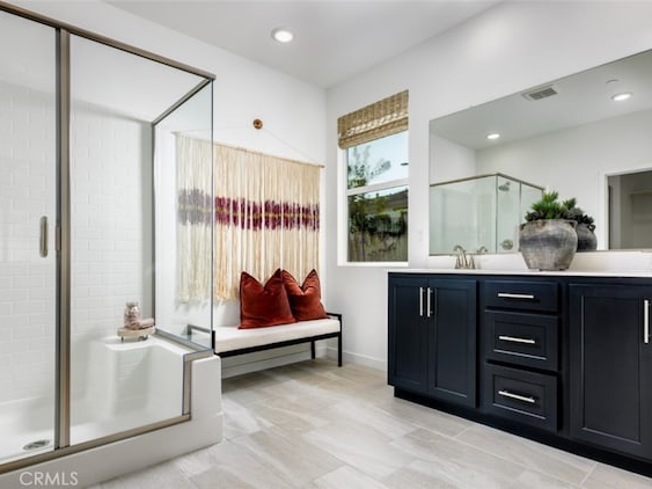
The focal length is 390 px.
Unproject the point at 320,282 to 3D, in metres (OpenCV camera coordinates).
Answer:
(-0.06, 0.40, 4.17)

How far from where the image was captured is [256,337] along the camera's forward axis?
306 centimetres

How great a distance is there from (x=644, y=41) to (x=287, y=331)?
304 centimetres

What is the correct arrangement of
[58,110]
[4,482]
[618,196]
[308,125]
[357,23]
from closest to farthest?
[4,482] < [58,110] < [618,196] < [357,23] < [308,125]

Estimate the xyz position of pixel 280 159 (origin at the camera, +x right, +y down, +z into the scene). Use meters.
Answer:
(-0.44, -0.84, 3.86)

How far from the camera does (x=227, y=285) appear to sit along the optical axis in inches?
136

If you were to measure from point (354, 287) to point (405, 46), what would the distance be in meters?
2.27

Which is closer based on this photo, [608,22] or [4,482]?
[4,482]

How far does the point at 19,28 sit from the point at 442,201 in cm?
284

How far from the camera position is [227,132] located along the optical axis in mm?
3539

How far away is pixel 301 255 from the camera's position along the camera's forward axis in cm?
398

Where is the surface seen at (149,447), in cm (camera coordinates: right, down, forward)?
(-88, 102, 197)

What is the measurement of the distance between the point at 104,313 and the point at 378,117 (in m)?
2.79

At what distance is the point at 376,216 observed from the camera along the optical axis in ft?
12.8

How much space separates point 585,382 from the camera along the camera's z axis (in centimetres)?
196

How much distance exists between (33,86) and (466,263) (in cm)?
292

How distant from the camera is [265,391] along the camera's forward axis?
3070mm

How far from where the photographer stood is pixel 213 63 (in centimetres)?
346

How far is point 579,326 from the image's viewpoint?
2.00m

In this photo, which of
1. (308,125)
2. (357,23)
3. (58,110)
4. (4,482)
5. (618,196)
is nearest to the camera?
(4,482)

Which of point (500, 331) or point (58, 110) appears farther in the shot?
point (500, 331)

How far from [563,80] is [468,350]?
185 centimetres

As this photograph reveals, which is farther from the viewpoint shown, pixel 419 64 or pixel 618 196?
pixel 419 64
